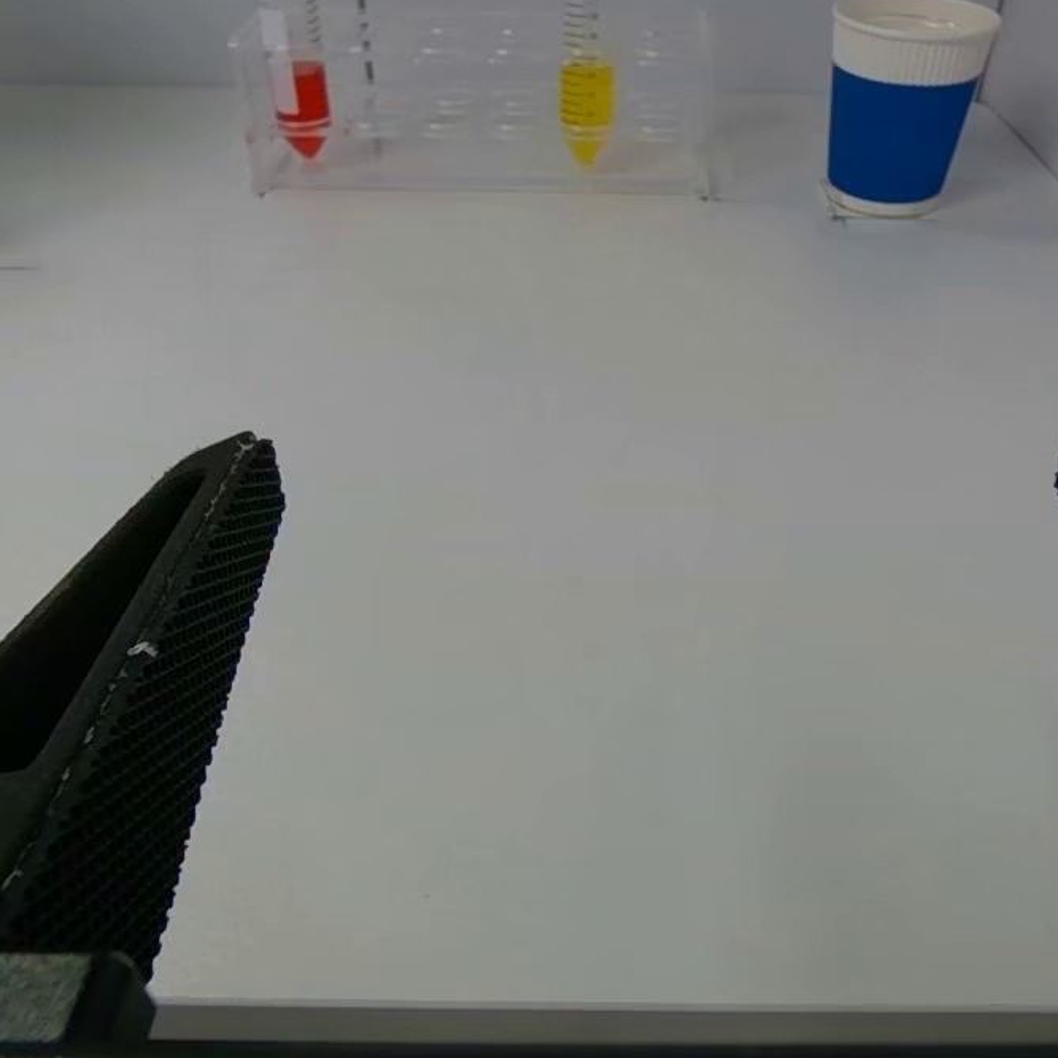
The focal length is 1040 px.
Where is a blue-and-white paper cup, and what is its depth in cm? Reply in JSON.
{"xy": [911, 46], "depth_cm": 46.1}
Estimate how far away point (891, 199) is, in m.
0.51
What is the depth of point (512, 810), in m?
0.25
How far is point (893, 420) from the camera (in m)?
0.38
